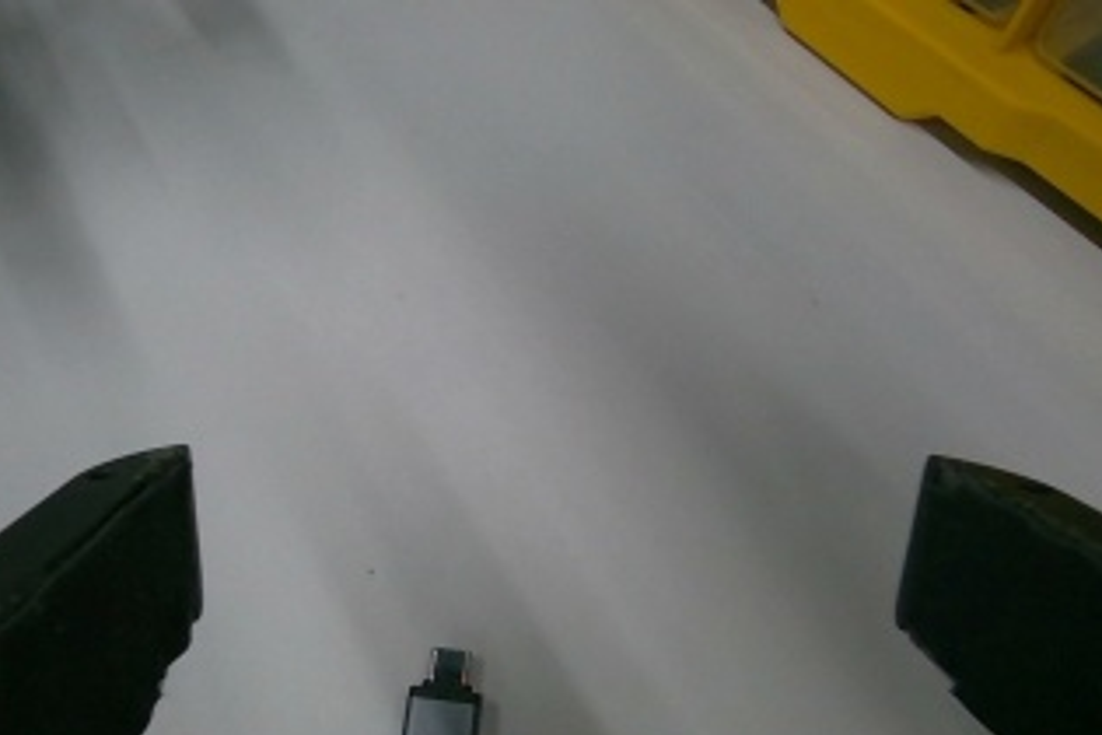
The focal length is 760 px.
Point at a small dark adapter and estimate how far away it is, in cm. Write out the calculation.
Location: (442, 705)
Opposite edges: (408, 715), (477, 725)
Size in the image = sqrt((477 - 408)^2 + (725 - 715)^2) = 70 px
True size ≈ 1.4 cm
Depth = focal length * true size / size in the image = 760 * 1.4 / 70 = 15.2 cm
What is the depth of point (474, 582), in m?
0.165
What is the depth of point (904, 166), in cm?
20.3
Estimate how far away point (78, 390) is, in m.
0.195
